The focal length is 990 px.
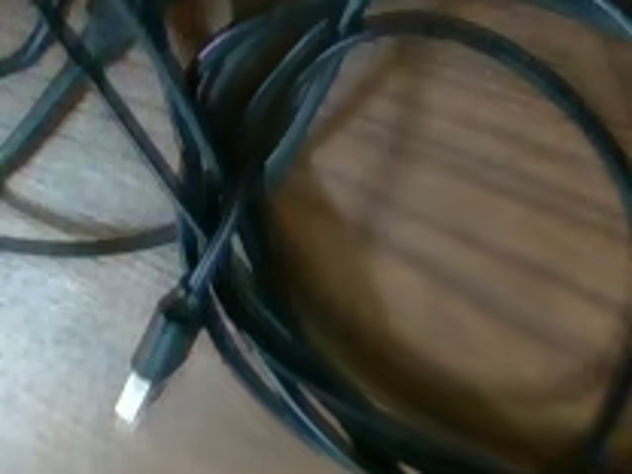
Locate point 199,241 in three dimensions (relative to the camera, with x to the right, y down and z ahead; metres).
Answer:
(-0.023, 0.001, 0.192)

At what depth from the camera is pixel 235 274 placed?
0.628ft

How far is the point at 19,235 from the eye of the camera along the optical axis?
0.742ft

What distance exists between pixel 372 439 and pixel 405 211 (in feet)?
0.143

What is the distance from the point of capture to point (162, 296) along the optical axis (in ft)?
0.693

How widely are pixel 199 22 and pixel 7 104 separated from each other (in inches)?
2.16

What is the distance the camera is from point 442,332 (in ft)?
0.605

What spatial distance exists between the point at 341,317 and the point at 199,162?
41 millimetres

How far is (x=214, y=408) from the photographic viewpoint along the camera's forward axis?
0.692ft

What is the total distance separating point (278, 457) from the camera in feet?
0.677

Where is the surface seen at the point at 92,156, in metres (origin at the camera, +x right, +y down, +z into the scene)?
(-0.049, -0.017, 0.212)

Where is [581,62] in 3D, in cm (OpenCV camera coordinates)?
(4.1, -2.7, 16.5)

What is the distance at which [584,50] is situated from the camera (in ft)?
0.539

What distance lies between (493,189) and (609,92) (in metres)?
0.024

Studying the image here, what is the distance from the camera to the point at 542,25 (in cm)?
16.6

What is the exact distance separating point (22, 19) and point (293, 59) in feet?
0.225

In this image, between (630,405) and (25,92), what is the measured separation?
5.48 inches

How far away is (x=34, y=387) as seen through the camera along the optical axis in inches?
9.23
